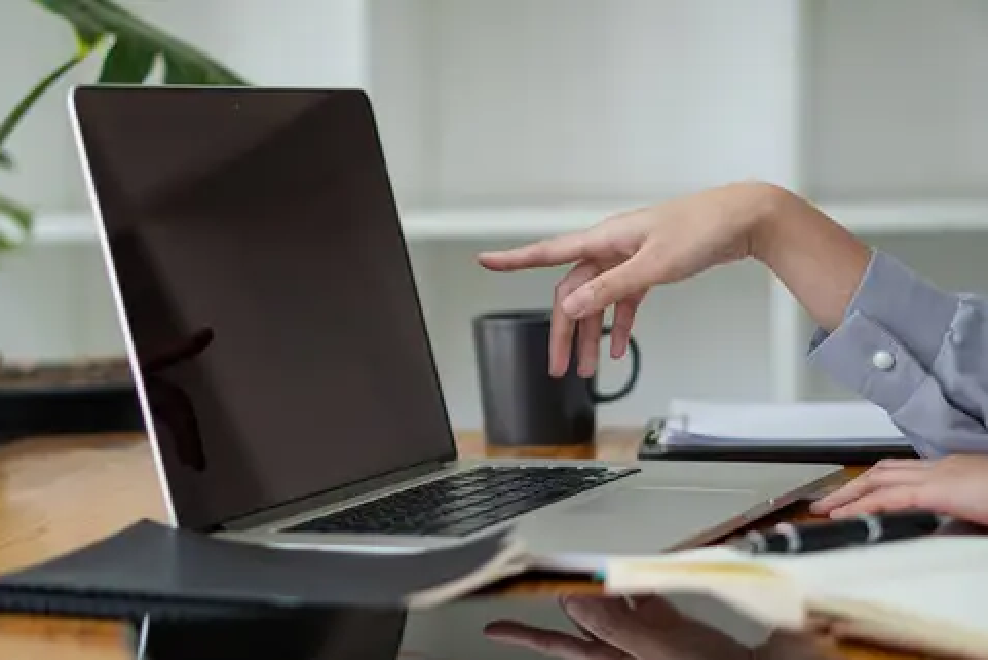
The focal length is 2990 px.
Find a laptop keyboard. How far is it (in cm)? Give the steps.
Pixel: (467, 500)
Edge pixels: (286, 529), (635, 471)
Apparent size = √((635 − 286)² + (529 − 471)²) = 354 px
True size ≈ 18.0 cm
Distance from the camera = focal length × true size ÷ apparent size = 2990 × 18.0 ÷ 354 = 152.0 cm
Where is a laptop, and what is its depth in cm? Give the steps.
Pixel: (329, 346)
Edge pixels: (70, 112), (662, 550)
Apparent size = √((662 − 70)² + (550 − 112)²) = 736 px
True size ≈ 37.9 cm
Distance from the camera = focal length × true size ÷ apparent size = 2990 × 37.9 ÷ 736 = 154.0 cm
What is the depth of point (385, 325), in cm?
166.7
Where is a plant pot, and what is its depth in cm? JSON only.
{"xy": [11, 416], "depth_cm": 212.5}
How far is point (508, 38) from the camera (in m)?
2.699
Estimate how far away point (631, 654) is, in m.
1.149
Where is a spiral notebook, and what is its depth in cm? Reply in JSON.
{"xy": [237, 574], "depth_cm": 128.4}
